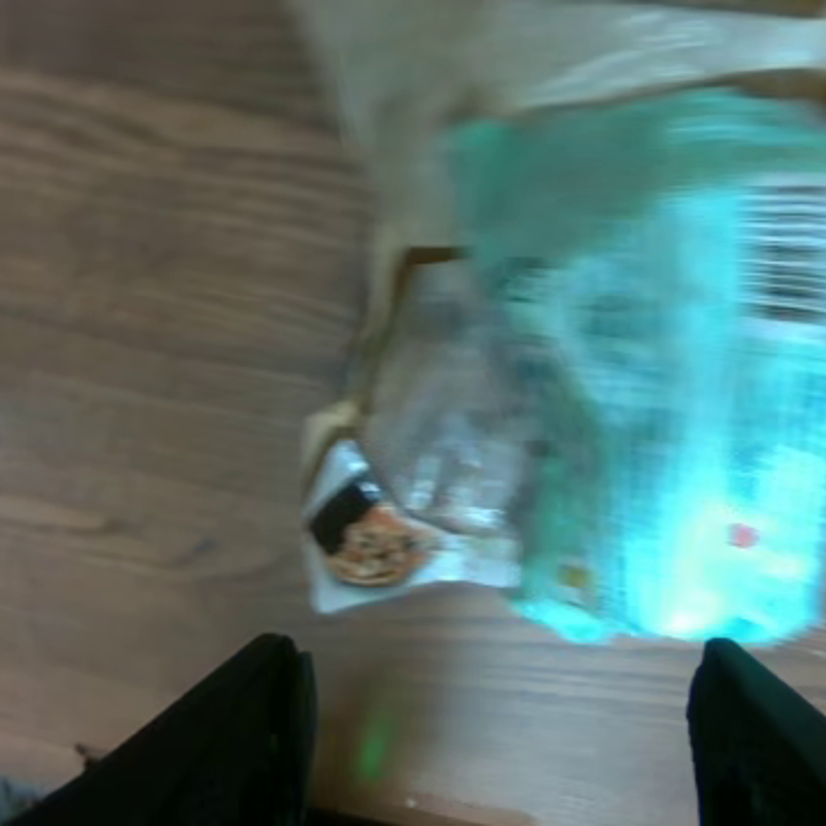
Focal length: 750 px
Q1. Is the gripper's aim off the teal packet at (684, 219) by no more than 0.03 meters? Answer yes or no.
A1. No

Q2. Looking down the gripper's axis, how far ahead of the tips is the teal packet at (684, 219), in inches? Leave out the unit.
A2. 2

